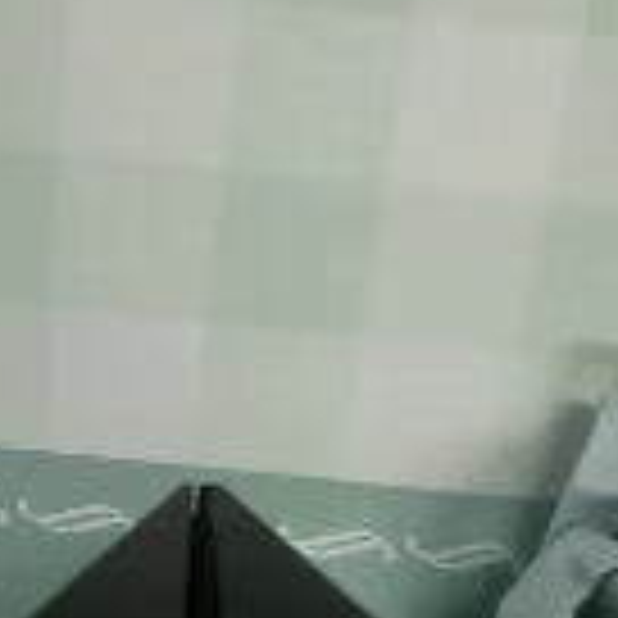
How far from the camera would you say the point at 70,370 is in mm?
291

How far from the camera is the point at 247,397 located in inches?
11.73

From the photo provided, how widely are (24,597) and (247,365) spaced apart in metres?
0.099

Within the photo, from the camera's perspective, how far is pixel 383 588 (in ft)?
1.053

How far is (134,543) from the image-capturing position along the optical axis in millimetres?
161

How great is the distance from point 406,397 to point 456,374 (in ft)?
0.050

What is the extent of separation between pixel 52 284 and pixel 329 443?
9.2cm

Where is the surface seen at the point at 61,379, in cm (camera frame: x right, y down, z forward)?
(-7.0, 2.0, 29.1)

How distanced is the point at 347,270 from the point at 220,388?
49mm

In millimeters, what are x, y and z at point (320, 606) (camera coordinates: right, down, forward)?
(1, 40, 140)

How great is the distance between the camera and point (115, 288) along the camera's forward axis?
0.285 meters

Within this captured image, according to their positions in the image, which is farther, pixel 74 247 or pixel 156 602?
pixel 74 247

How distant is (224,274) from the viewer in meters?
0.287

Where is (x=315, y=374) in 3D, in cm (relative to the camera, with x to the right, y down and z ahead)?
(0.2, 1.9, 29.8)

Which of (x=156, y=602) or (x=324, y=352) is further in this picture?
(x=324, y=352)

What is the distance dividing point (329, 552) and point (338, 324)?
7.2 cm

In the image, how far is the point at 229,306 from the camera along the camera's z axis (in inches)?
11.40

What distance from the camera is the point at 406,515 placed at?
0.315 m

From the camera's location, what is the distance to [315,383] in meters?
0.298

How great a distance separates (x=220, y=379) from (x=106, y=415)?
0.035 metres
